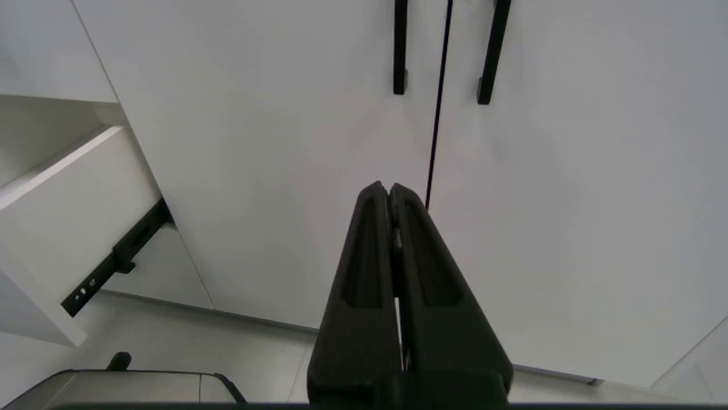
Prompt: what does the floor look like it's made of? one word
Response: tile

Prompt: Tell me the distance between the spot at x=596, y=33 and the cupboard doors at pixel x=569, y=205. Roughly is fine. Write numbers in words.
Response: seven inches

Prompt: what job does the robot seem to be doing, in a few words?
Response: maybe opening or closing the furniture

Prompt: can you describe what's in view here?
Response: a black two-fingered gripper points toward a pair of plain pale doors with dark handles. on the left there's an open drawer, and a pale object with dark edging sits at the bottom left. the floor is light coloured.

